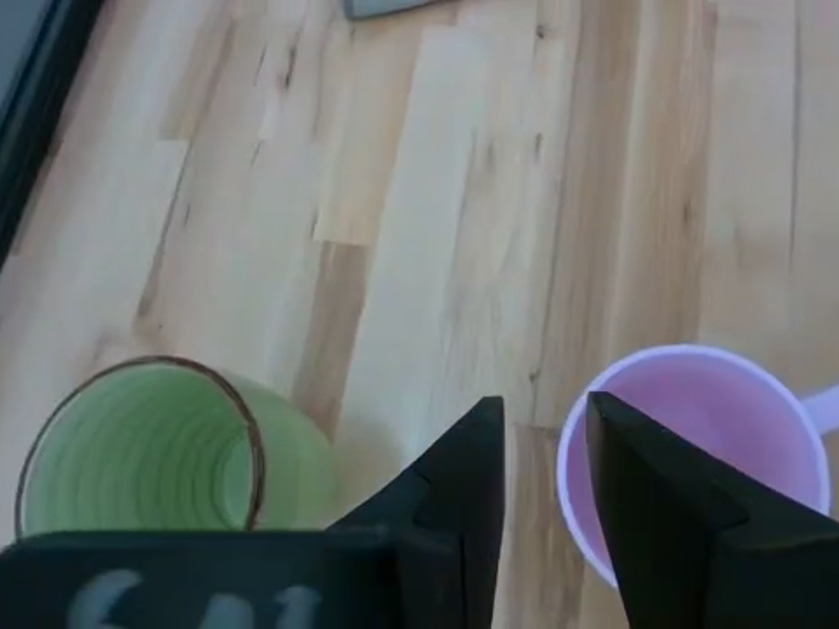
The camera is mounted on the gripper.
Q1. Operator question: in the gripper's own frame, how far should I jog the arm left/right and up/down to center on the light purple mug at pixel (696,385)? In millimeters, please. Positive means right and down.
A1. 70, 43

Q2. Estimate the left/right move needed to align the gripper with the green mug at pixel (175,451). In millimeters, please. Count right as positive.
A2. -145

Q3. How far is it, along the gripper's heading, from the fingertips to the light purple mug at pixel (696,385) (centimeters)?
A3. 10

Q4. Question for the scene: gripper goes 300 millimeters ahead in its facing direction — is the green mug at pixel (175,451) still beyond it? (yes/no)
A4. No.

